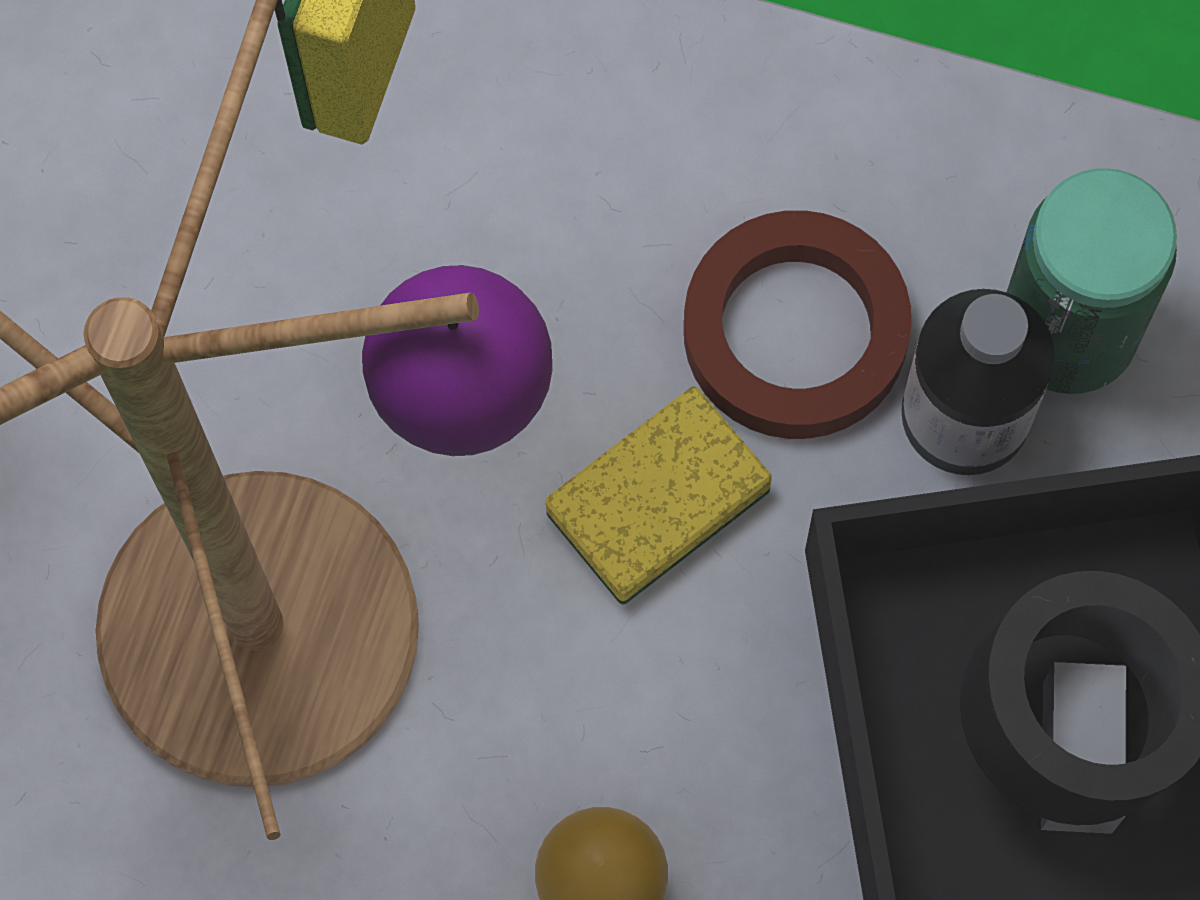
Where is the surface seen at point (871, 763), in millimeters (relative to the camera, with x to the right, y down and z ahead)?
(125, 145, 1480)

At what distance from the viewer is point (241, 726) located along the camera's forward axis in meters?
1.17

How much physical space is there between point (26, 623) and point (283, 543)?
0.13m

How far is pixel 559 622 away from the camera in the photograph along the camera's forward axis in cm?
158.0

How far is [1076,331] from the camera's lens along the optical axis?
1.52m

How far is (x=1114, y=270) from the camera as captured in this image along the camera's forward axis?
1.48 m

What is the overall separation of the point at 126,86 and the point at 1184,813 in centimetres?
65.3

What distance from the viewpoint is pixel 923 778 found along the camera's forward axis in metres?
1.55

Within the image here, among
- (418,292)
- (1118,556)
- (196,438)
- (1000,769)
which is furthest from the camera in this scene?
(1118,556)

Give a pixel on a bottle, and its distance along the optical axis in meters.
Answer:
[976,381], 1.499 meters

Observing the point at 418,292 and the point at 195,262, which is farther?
the point at 195,262

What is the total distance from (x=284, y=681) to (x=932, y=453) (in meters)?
0.34

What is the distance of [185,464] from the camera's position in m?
1.27

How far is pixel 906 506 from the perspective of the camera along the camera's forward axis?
151.6 cm

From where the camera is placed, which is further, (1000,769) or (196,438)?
(1000,769)

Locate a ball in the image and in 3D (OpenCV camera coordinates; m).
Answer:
[601, 858], at (0.001, 0.189, 1.481)

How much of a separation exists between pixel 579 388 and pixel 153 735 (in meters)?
0.27

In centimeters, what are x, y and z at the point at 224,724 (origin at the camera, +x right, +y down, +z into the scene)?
(-18.2, 13.3, 155.2)

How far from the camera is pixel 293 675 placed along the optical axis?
5.114ft
